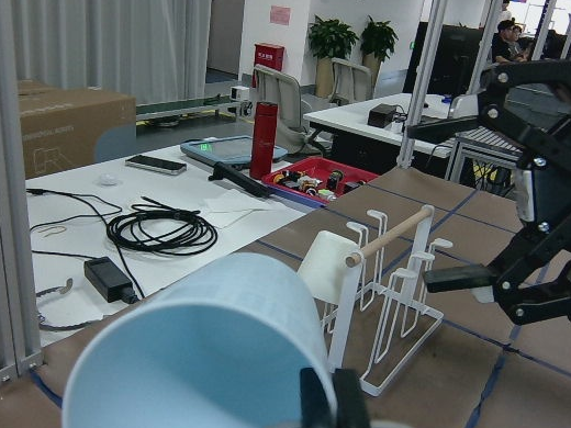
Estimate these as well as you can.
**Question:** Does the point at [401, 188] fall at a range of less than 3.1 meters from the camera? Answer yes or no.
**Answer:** yes

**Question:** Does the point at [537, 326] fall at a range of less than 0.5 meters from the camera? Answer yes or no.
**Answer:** no

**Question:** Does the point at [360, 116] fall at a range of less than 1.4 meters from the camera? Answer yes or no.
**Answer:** no

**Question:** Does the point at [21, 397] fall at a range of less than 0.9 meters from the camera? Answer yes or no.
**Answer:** yes

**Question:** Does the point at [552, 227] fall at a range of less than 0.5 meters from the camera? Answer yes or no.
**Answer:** yes

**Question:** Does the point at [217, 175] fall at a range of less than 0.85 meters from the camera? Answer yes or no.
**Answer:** no

